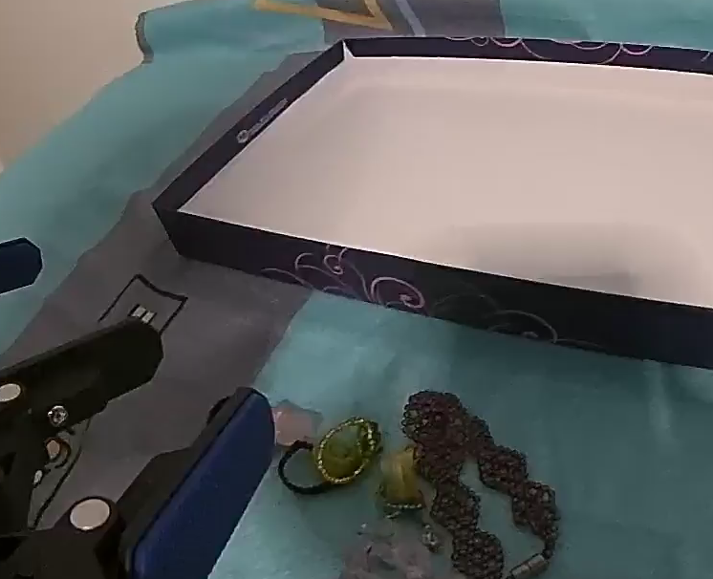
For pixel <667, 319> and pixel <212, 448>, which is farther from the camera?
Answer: pixel <667, 319>
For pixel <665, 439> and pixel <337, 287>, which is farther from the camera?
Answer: pixel <337, 287>
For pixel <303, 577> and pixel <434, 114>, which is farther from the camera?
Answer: pixel <434, 114>
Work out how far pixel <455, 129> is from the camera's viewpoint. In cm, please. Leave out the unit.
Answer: 31.0
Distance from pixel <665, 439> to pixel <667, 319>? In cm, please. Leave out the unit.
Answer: 3.8
